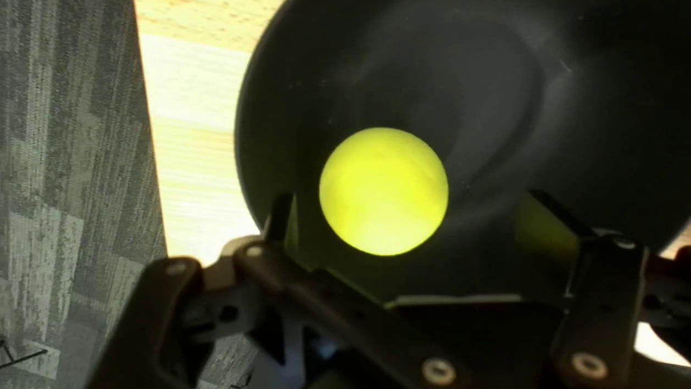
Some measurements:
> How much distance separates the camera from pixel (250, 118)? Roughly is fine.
15 centimetres.
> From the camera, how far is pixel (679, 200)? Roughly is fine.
14 centimetres.
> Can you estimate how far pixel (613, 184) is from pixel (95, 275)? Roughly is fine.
178 centimetres.
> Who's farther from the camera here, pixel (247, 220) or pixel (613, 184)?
Pixel (247, 220).
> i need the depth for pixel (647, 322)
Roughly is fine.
12 centimetres.
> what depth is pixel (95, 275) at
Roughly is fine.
155 centimetres.
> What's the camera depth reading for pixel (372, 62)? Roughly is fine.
18 centimetres.
